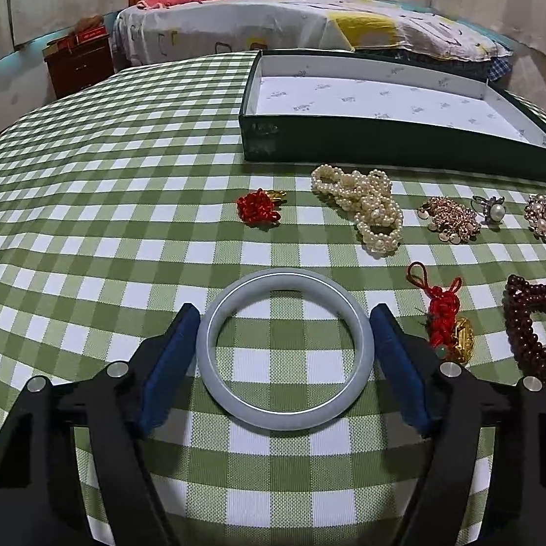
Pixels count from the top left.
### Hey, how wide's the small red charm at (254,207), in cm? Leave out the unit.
2.0

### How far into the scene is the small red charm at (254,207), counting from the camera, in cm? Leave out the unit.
15.8

